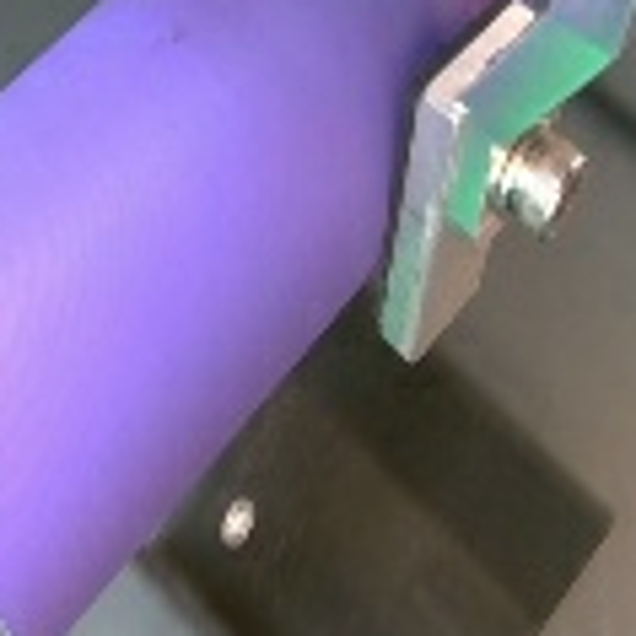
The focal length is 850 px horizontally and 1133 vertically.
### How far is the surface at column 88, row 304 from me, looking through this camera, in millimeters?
Along the camera's viewing axis, the surface at column 88, row 304 is 108 millimeters out.

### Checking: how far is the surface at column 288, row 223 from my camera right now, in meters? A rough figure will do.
The estimated depth of the surface at column 288, row 223 from the camera is 0.12 meters.

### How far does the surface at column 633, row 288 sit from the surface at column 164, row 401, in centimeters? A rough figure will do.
Taking depth into account, the surface at column 164, row 401 and the surface at column 633, row 288 are 26 centimeters apart.

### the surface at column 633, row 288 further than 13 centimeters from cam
yes

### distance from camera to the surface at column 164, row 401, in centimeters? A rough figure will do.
The range from the camera to the surface at column 164, row 401 is 12 centimeters.

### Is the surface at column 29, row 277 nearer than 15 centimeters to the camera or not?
yes

